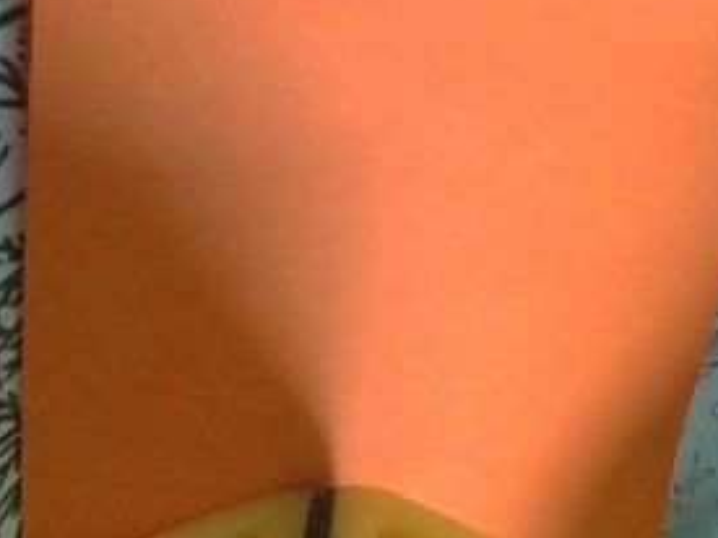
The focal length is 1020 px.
Find the depth of the point at (258, 32).
Roughly 0.070 m from the viewpoint.
Could you tell me how far apart the point at (714, 370) and the point at (612, 53) really are?
It's about 0.067 m.
What's the as-the-crow-flies distance from the point at (258, 32) to the point at (29, 497)?
That's roughly 0.037 m.
Which sits in front relative to the camera, the point at (9, 310) or the point at (651, 42)?
The point at (9, 310) is closer.
Seen from the camera, which is farther off, the point at (29, 497) or the point at (612, 53)?
That's the point at (612, 53).
The point at (14, 279) vs the point at (714, 370): is the first one nearer the camera? Yes or no?
Yes.
Quick check: how far is the point at (14, 279) from the point at (651, 42)?
Best guess: 0.072 m.
